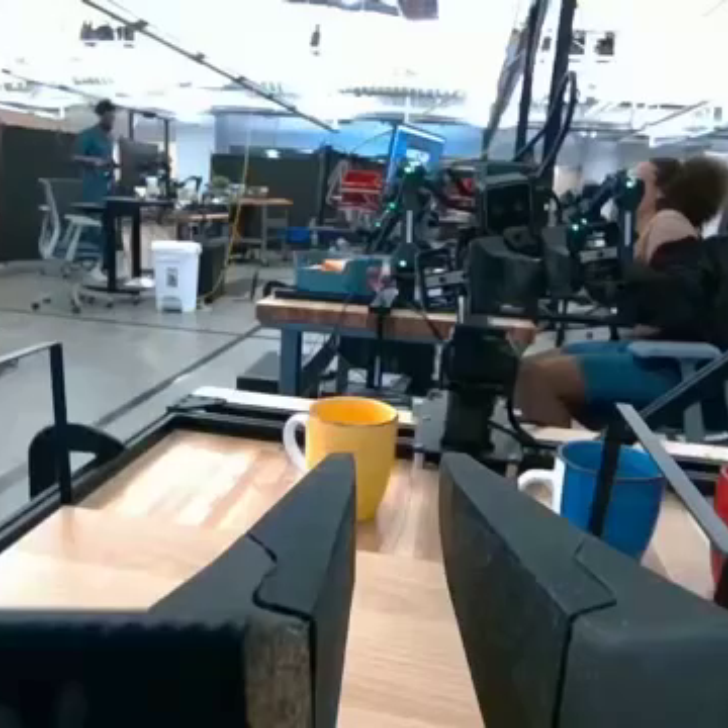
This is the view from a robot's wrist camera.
How far are the pincers' tips from the blue mug at pixel (x=640, y=482)?
1: 18 inches 2: 12 inches
1: 18 inches
